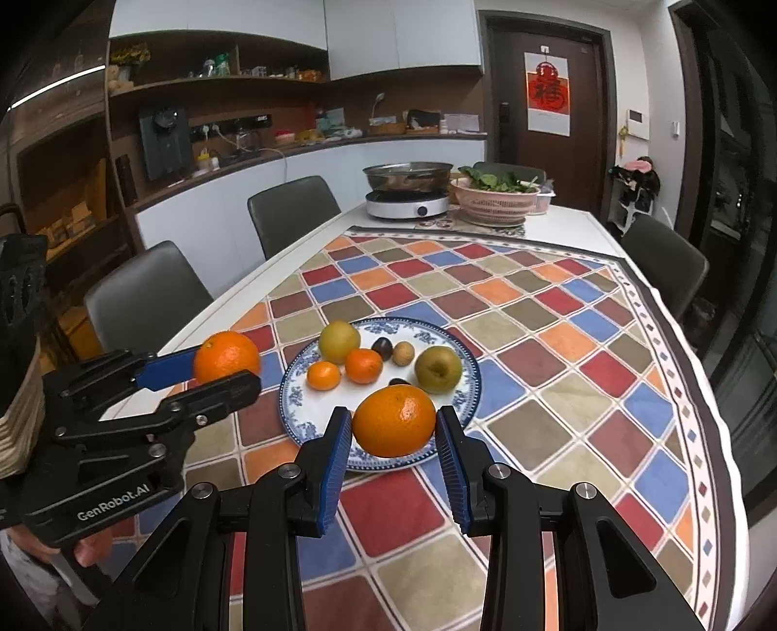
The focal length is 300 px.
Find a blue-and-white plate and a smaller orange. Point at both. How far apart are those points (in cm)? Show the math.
Blue-and-white plate: at (306, 408), depth ≈ 29.4 cm
Smaller orange: at (322, 373), depth ≈ 30.6 cm
Gap across the image ≈ 3.9 cm
Depth gap = 30.6 − 29.4 = 1.2 cm
Total distance = √(gap across the image² + depth gap²) = √(3.9² + 1.2²) = 4.1 cm
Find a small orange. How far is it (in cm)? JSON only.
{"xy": [228, 353], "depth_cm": 13.6}
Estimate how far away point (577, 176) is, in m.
1.72
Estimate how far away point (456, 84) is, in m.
1.48
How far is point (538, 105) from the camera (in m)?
1.50
